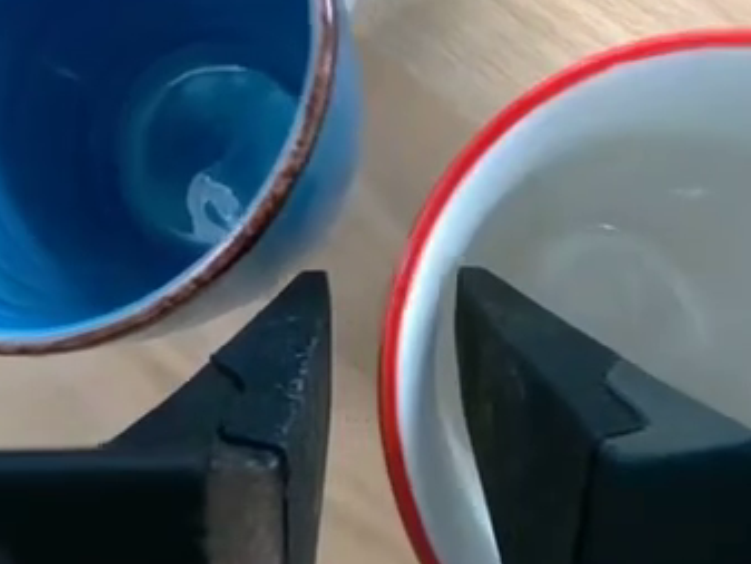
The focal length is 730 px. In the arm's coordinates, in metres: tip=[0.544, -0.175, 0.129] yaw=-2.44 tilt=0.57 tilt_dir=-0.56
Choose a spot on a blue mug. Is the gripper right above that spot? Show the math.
Blue mug: pixel (50, 67)
Where the gripper would land: (397, 300)
Offset right in the picture ≈ -0.078 m
Offset up in the picture ≈ 0.052 m
Picture right, in the arm's axes = (cos(yaw), sin(yaw)) = (cos(-2.44), sin(-2.44)) = (-0.764, -0.645)
Picture up, in the arm's axes = (-sin(yaw), cos(yaw)) = (0.645, -0.764)
Move = offset right × picture right + offset up × picture up = -0.078 × (-0.764, -0.645) + 0.052 × (0.645, -0.764) = (0.093, 0.011) m
Target = tip + move = (0.544, -0.175) + (0.093, 0.011) = (0.637, -0.164) m
Distance to move = √(0.093² + 0.011²) = 0.094 m
Lined up (within 0.02 m)? 0.094 ≥ 0.02, so no
